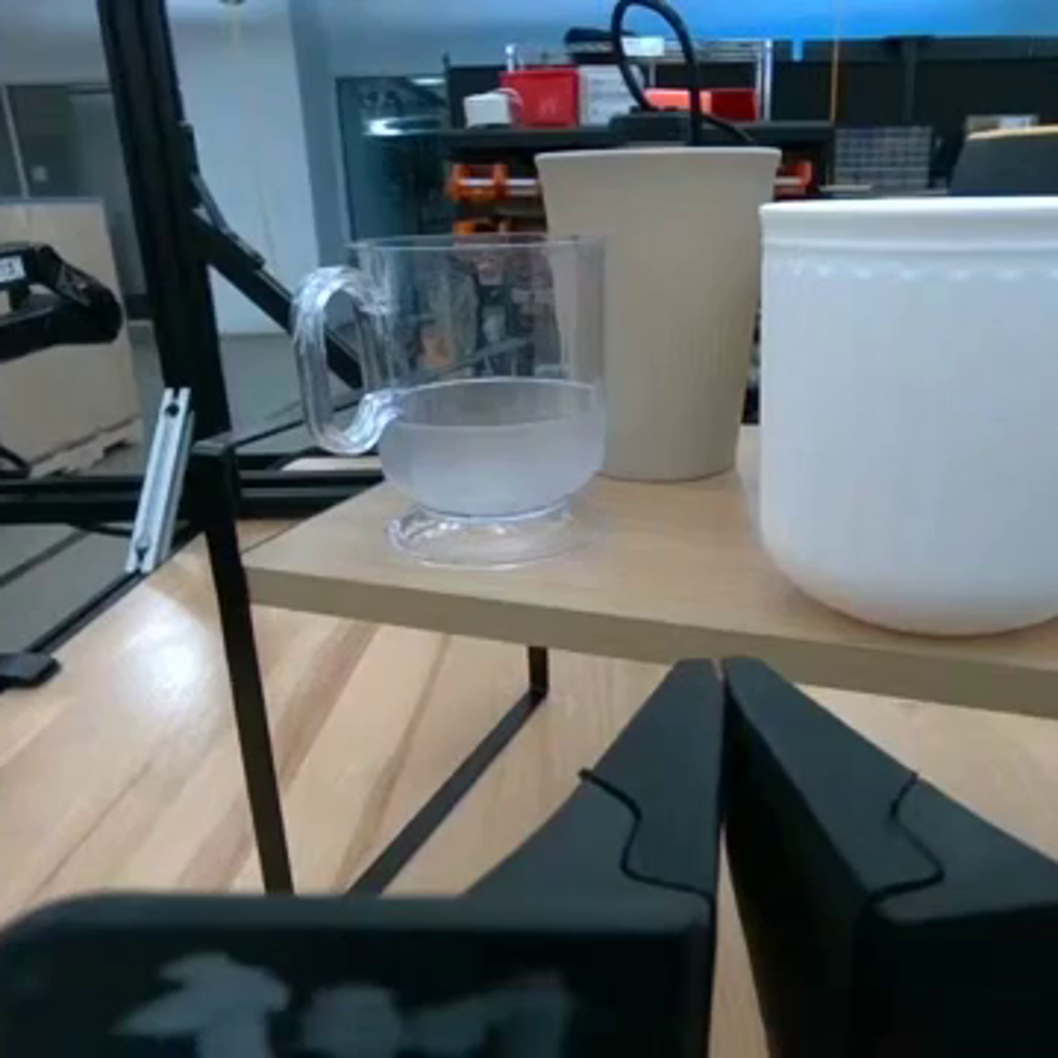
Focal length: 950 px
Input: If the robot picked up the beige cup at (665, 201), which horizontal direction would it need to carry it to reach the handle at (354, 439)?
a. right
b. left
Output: b
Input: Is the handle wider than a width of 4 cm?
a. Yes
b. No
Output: b
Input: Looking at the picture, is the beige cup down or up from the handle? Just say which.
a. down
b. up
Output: b
